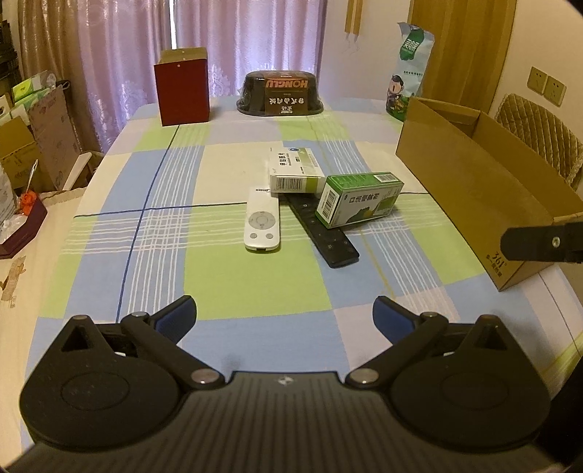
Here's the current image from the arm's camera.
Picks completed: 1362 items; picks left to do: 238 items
[request] What's the camera depth reading for the open cardboard box at column 485, row 182 in millimetres? Roughly is fine.
[reply] The open cardboard box at column 485, row 182 lies at roughly 284 millimetres from the camera.
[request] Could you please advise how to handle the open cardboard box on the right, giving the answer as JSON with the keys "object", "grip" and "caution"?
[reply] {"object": "open cardboard box", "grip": "hold a side wall near its edge, or support it from below", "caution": "avoid squeezing hard, as cardboard can bend or crush"}
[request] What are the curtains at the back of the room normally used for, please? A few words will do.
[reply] Covering a window and blocking light
[request] Give me the range from the camera to the green box at column 359, row 198. Measure in millimetres. Roughly is fine.
[reply] The z-distance from the camera to the green box at column 359, row 198 is 307 millimetres.
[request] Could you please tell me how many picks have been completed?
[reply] 1362 items
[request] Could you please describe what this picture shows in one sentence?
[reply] A black gripper reaches over a table with a striped cloth, on which several small boxes and other items are set out in front of a curtained window.
